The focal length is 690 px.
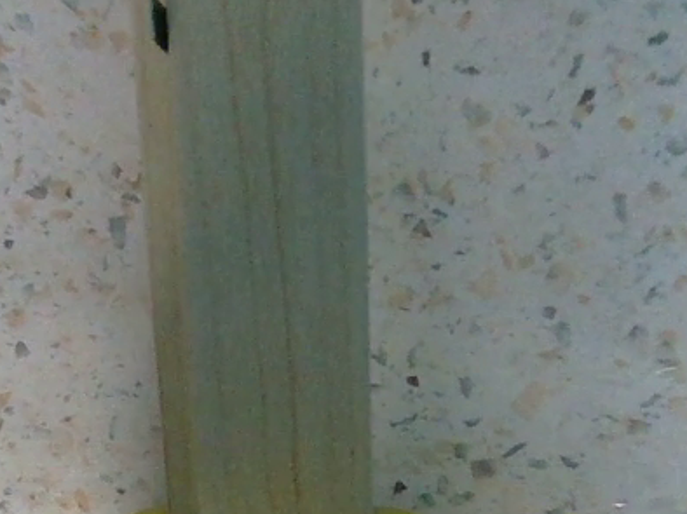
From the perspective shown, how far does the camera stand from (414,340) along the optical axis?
0.092 meters

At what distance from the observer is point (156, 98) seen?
0.075 meters

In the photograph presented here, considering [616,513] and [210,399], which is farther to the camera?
[616,513]

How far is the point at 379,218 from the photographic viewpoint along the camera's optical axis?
91 millimetres

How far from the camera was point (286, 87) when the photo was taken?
0.069 meters

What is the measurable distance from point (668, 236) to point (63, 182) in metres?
0.079

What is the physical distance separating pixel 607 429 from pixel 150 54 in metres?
0.075

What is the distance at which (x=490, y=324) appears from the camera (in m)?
0.092

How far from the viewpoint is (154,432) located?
0.093 meters

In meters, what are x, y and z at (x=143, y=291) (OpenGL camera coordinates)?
(-0.027, -0.005, -0.091)

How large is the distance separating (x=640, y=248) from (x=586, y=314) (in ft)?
0.035

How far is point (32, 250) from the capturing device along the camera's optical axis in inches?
3.55

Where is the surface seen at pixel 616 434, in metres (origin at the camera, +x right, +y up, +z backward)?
(0.036, -0.024, -0.094)

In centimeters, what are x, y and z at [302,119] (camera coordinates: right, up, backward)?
(-0.4, 1.4, -7.0)

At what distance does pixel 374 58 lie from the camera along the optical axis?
88 mm

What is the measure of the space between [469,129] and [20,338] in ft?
0.221

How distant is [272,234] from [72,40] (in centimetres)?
4.2

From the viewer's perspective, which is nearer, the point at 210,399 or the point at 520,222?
the point at 210,399

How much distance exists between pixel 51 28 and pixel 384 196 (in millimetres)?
49

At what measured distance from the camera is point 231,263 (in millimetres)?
69
